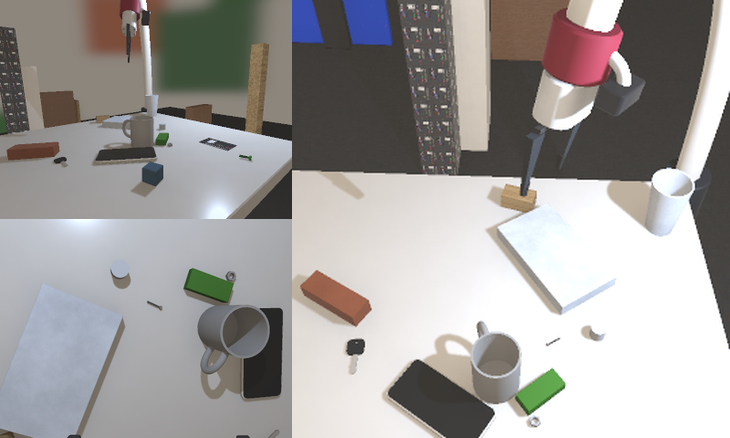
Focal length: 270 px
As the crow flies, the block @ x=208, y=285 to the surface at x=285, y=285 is 137 mm.
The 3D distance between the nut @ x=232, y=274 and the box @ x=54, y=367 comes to 282 mm.
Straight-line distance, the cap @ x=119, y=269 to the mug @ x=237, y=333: 198 mm.
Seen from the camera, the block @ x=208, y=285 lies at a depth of 380 mm.
